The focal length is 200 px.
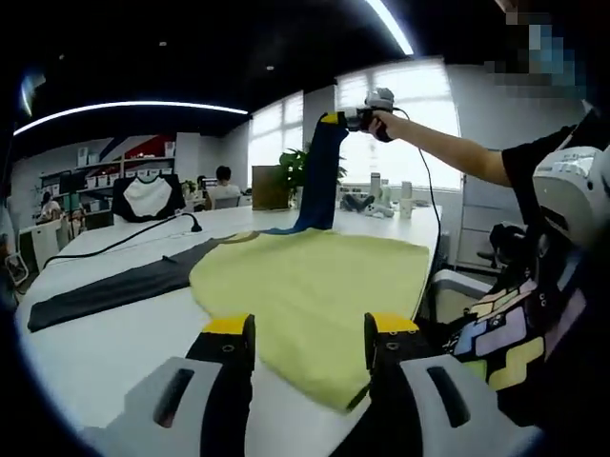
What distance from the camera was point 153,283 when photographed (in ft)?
0.689

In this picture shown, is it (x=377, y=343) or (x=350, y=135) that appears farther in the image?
(x=350, y=135)

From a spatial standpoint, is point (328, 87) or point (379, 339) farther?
point (328, 87)

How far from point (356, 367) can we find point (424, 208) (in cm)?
142.1

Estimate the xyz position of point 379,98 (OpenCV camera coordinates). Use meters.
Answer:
(0.168, -0.316, 0.404)

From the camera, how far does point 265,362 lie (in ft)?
0.396

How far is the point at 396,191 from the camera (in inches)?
89.08

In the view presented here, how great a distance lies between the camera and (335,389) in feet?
0.309

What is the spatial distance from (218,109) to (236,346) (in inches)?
170.52

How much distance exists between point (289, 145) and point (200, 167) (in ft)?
9.150

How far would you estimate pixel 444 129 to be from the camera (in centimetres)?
176.8

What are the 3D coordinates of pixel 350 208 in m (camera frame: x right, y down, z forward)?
(0.197, -0.088, 1.015)

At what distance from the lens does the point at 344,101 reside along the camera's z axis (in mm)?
2552

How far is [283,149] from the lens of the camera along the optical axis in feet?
11.523

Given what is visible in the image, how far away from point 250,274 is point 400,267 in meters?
0.229

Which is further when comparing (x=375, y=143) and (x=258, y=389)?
(x=375, y=143)

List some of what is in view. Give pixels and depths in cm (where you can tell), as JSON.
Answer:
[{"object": "yellow garment", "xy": [315, 286], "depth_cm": 24.3}, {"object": "desk", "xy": [86, 333]}]

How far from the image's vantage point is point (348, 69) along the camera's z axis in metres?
2.314
